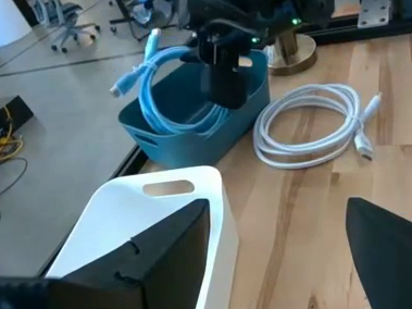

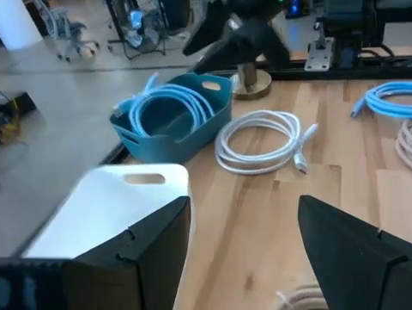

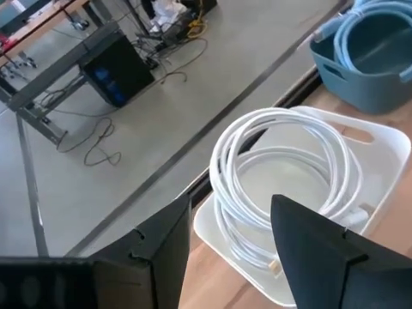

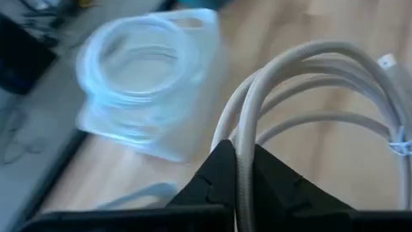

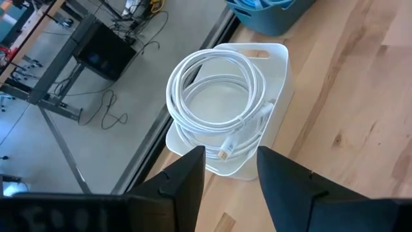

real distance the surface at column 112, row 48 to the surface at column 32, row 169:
1911 mm
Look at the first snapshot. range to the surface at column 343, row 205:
342 mm
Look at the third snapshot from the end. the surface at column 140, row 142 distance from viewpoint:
2097 mm
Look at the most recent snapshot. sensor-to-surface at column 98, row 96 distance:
2576 mm
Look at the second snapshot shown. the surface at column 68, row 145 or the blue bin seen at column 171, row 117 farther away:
The surface at column 68, row 145
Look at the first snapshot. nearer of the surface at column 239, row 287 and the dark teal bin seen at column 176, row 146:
The surface at column 239, row 287
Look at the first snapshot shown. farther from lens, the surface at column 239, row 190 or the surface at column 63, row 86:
The surface at column 63, row 86
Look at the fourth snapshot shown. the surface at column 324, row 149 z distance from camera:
282 mm
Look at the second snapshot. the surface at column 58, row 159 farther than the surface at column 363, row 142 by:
1793 mm
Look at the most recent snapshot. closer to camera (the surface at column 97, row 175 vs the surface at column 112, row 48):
The surface at column 97, row 175
